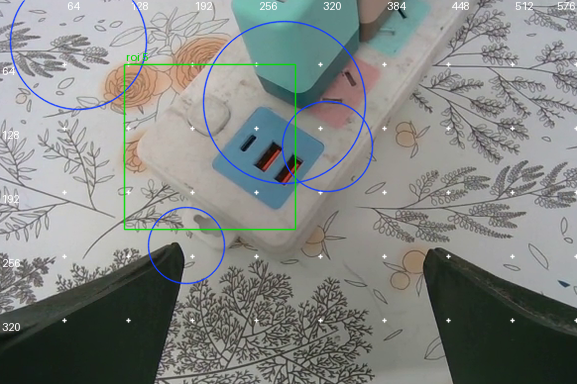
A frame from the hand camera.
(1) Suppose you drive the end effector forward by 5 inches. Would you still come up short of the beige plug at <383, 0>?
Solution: no
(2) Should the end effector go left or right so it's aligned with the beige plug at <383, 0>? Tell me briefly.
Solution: Right for the beige plug at <383, 0>.
